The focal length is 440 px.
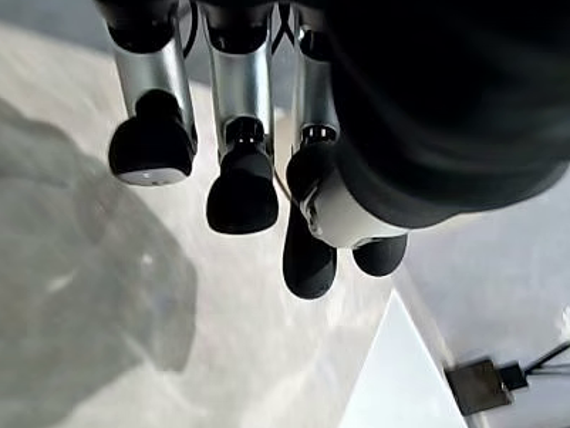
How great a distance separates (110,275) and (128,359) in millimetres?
25

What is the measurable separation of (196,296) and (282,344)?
5.3 cm

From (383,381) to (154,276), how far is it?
1.000ft

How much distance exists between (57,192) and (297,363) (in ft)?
0.398

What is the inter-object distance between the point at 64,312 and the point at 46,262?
13mm

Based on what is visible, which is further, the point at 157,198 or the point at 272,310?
the point at 272,310

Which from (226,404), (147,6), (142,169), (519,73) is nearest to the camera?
(519,73)

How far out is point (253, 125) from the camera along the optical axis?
5.94 inches

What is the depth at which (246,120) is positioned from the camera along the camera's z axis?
0.150 meters

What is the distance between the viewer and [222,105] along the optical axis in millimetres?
150

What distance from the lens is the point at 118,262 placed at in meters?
0.133

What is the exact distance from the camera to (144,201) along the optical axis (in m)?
0.155

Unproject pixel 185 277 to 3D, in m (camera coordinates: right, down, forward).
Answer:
(-0.035, 0.023, 0.155)

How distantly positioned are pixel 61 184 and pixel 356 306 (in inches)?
8.25

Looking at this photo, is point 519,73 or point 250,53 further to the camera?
point 250,53

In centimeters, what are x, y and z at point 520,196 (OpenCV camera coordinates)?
(3.9, -0.3, 7.2)

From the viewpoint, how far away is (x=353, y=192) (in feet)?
0.271

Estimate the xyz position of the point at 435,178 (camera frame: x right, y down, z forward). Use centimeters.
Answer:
(2.3, -0.5, 6.6)

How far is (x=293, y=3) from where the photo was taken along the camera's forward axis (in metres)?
0.071

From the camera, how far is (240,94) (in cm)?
14.7

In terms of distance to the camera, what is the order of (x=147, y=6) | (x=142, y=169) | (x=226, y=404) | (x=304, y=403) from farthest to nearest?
(x=304, y=403) → (x=226, y=404) → (x=142, y=169) → (x=147, y=6)

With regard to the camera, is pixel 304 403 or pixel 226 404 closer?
pixel 226 404

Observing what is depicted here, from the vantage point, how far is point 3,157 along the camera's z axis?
11.8cm
